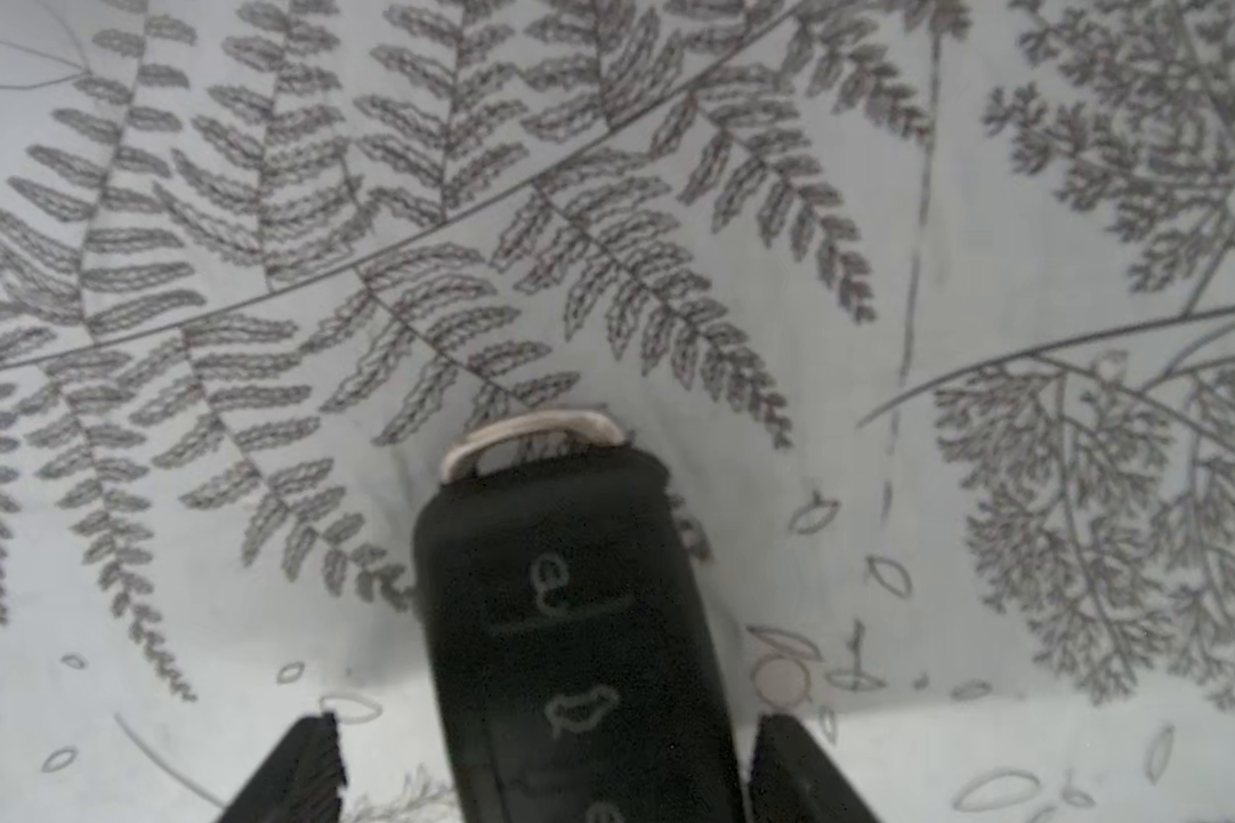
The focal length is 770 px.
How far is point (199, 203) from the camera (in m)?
0.10
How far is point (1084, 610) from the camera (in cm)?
9.8
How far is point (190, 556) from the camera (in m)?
0.10
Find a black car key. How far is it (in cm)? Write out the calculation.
Pixel: (558, 594)
Endpoints: (446, 744), (719, 682)
Span in pixels = sqrt((719 - 446)^2 + (744 - 682)^2) = 280 px
Physical span: about 3.1 cm
Distance = focal length * physical span / span in pixels = 770 * 3.1 / 280 = 8.5 cm
